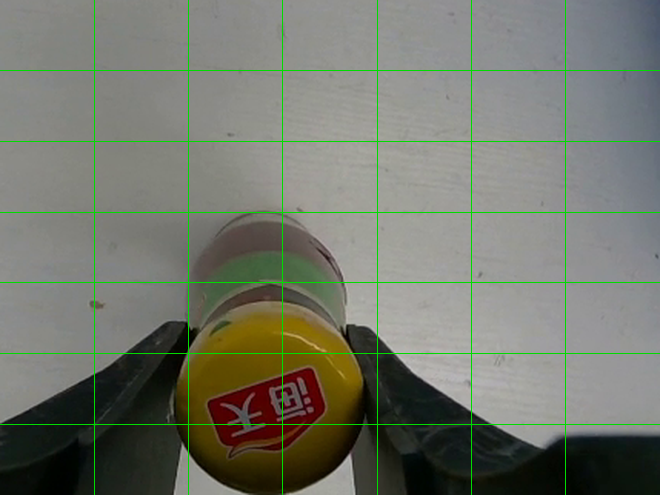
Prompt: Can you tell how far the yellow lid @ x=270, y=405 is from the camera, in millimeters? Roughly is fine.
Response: 109 mm

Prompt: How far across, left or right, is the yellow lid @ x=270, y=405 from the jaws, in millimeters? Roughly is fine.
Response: 2 mm to the right

